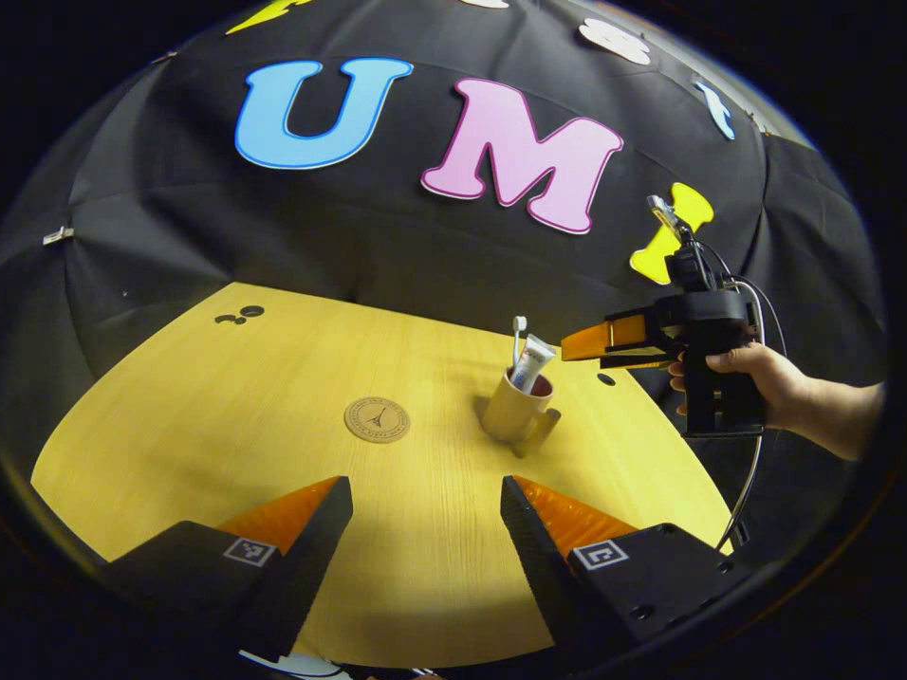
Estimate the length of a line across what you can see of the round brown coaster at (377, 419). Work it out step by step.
Actual span ≈ 8.7 cm
Edge pixels: (343, 420), (409, 420)
Span in pixels = 409 - 343 = 66 px
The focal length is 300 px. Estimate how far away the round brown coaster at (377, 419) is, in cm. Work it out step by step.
Distance from the camera = focal length × actual span / span in pixels = 300 × 8.7 / 66 = 39.5 cm
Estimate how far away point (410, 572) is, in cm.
20.6
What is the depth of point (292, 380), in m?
0.403
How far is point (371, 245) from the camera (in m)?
0.571
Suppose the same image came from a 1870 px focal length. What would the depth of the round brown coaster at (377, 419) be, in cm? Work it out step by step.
Distance from the camera = focal length × actual span / span in pixels = 1870 × 8.7 / 66 = 246.5 cm
